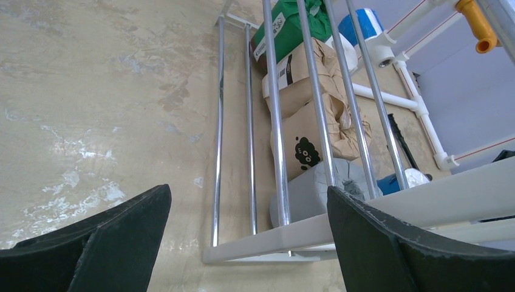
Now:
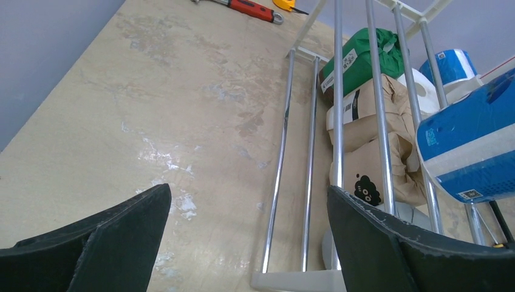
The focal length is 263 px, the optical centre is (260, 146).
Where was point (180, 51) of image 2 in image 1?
[74, 17]
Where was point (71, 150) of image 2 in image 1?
out of view
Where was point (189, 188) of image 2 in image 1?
[112, 175]
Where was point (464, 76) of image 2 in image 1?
[374, 33]
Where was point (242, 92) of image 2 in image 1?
[160, 62]
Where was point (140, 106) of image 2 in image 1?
[29, 87]
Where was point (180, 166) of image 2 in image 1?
[97, 153]
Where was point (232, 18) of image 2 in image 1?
out of view
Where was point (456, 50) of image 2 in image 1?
[366, 9]
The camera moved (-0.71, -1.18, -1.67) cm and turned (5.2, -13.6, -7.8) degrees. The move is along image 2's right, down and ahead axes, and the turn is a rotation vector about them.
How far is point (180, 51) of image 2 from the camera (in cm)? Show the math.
Match in image 1: (74, 17)
Lens distortion: small
Corrected for the turn = (74, 17) rotated by (-5.2, 13.6, 7.8) degrees = (174, 42)
Disparity in y = 42 − 51 = -9 px, too small to triangulate
Depth by eye ≈ 47.5 cm
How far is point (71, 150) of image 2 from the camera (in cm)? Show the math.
Match in image 1: out of view, so can't triangulate
Depth by eye ≈ 34.3 cm
